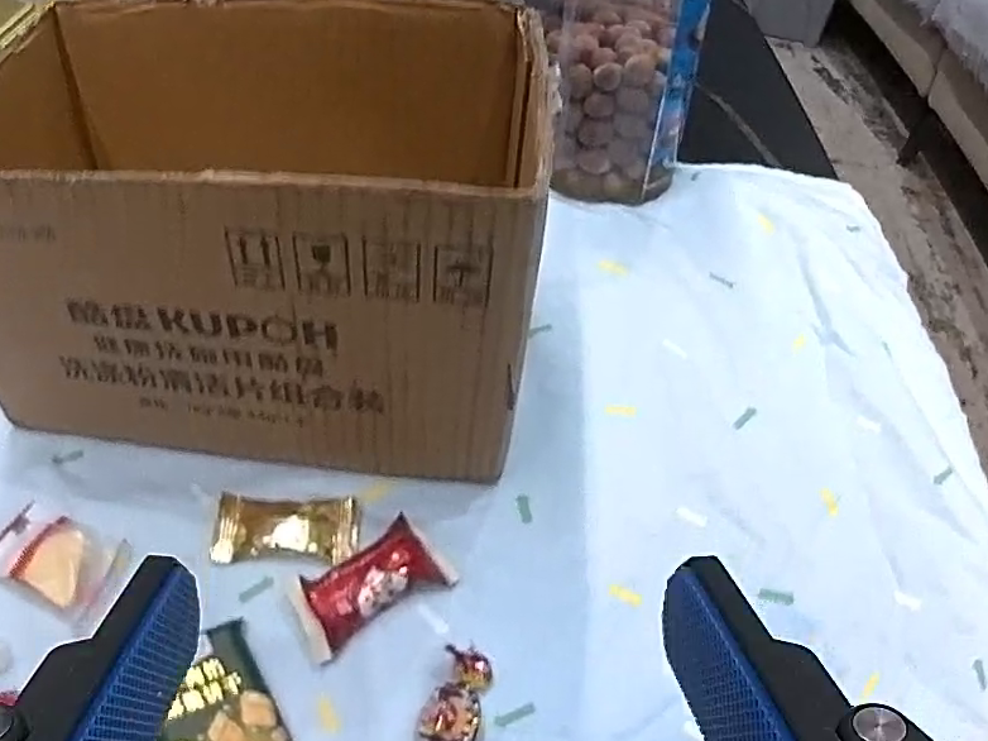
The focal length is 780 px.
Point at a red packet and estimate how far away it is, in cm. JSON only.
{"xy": [373, 589], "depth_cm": 27.8}
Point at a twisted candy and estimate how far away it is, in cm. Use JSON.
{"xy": [452, 722], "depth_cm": 24.3}
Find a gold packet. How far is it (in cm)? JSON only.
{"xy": [284, 529], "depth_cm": 30.5}
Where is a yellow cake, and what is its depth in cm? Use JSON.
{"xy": [51, 558], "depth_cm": 28.7}
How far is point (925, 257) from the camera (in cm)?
107.1
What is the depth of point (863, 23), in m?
1.59
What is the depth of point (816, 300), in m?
0.41
